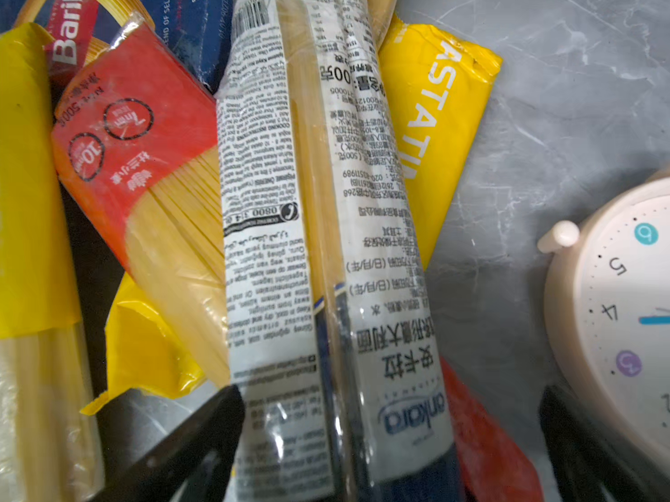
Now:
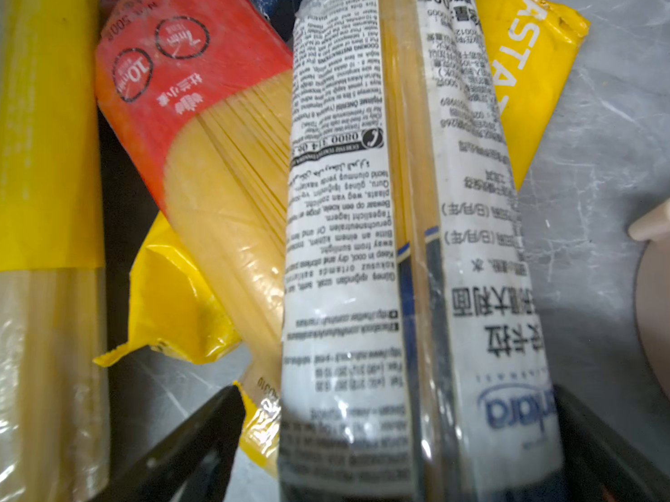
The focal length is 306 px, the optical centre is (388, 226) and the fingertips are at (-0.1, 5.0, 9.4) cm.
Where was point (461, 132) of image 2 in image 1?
[361, 199]
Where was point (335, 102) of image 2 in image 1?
[254, 177]
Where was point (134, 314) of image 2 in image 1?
[111, 367]
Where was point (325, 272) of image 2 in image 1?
[253, 330]
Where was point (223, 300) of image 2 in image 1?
[187, 347]
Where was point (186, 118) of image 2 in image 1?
[138, 193]
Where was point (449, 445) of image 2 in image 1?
[357, 453]
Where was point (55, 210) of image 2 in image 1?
[32, 281]
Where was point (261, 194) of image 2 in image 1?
[211, 255]
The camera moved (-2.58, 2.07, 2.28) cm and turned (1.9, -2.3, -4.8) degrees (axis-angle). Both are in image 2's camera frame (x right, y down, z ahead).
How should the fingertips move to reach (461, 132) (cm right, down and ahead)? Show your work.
Match in image 1: (361, 199)
Lens distortion: small
Corrected for the turn = (361, 199) rotated by (-1.9, 2.3, 4.8) degrees = (375, 208)
Parallax in x = 375 − 461 = -86 px
Pixels from centre = 375 − 388 = -13 px
Depth = (focal length × move right − pixels from centre × move ahead) / parallax = (306 × (-2.58) − (-13) × 2.28) / (-86) = (-789.48 − (-29.64)) / (-86) = -759.84 / (-86) = 8.8 cm
Right of the camera = (x − centre x) × depth / focal length = (461 − 388) × 8.8 / 306 = 2.1 cm
Down from the camera = (y − centre y) × depth / focal length = (132 − 226) × 8.8 / 306 = -2.7 cm
Offset = (right, down, depth) − fingertips = (2.1, -2.7, 8.8) − (-0.1, 5.0, 9.4) = (2.2, -7.7, -0.6) cm
Is that point where the fingertips would close? no
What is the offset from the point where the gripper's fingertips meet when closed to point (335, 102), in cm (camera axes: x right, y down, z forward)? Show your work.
Match in image 1: (254, 177)
Lens distortion: small
Corrected for the turn = (254, 177) rotated by (-1.9, 2.3, 4.8) degrees = (273, 178)
Parallax in y = 178 − 102 = 76 px
Pixels from centre = 178 − 226 = -48 px
Depth = (focal length × move down − pixels from centre × move ahead) / parallax = (306 × 2.07 − (-48) × 2.28) / 76 = (633.42 − (-109.44)) / 76 = 742.86 / 76 = 9.8 cm
Right of the camera ≈ -1.7 cm
Down from the camera ≈ -3.7 cm
Offset = (right, down, depth) − fingertips = (-1.7, -3.7, 9.8) − (-0.1, 5.0, 9.4) = (-1.6, -8.7, 0.4) cm
Is that point where the fingertips would close? no
